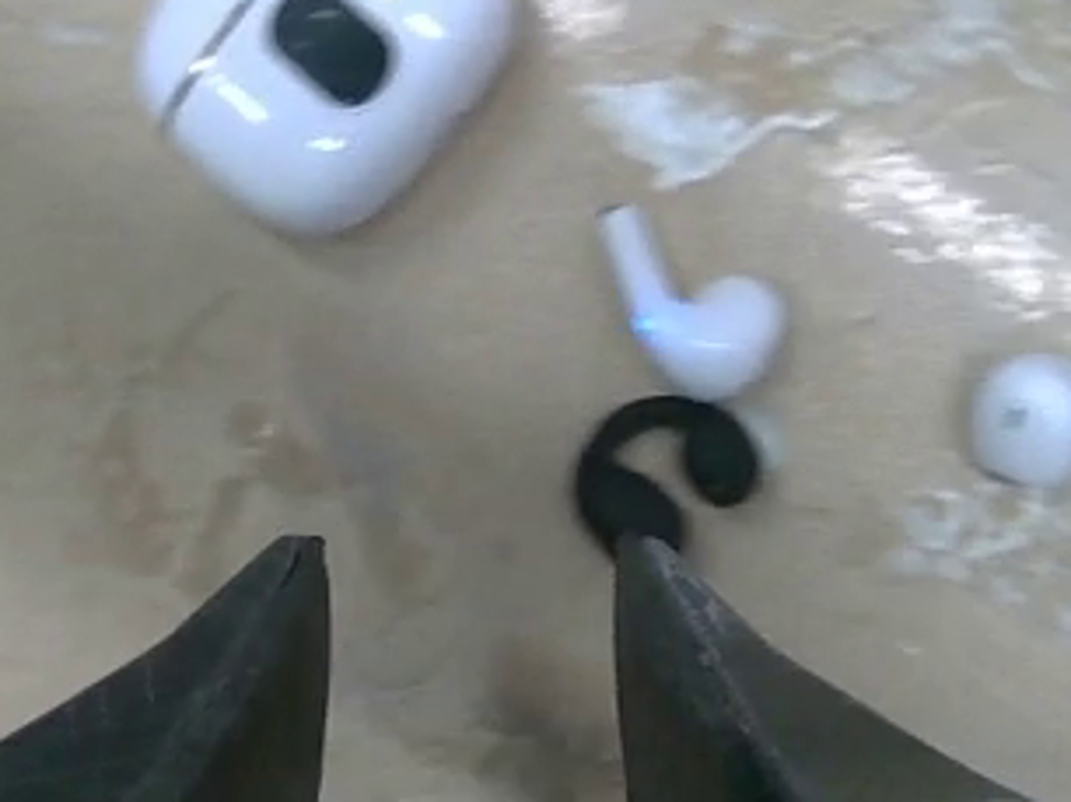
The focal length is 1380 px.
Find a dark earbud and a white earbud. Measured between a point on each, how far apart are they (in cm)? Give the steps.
Dark earbud: pixel (614, 502), depth ≈ 20.3 cm
White earbud: pixel (715, 337), depth ≈ 18.9 cm
Offset across the image ≈ 2.7 cm
Depth offset = 20.3 − 18.9 = 1.4 cm
Distance = √(offset across the image² + depth offset²) = √(2.7² + 1.4²) = 3.0 cm
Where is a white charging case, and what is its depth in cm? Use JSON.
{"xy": [334, 22], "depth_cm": 18.7}
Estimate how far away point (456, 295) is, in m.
0.209
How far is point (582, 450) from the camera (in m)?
0.205
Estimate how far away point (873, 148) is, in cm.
19.6
